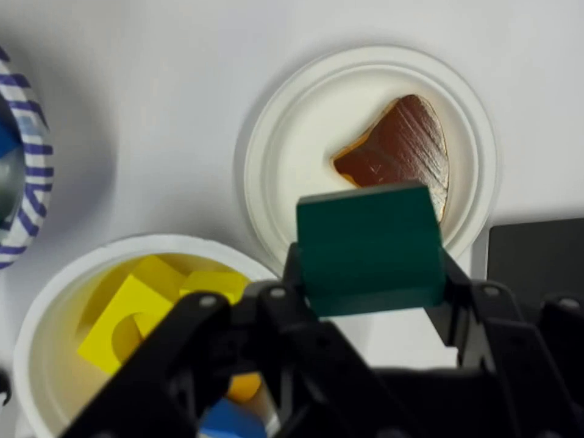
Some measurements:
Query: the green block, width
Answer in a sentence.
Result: The width across the green block works out to 44 mm.
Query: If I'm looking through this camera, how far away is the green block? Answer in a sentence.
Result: The camera's distance to the green block comes out to 137 mm.
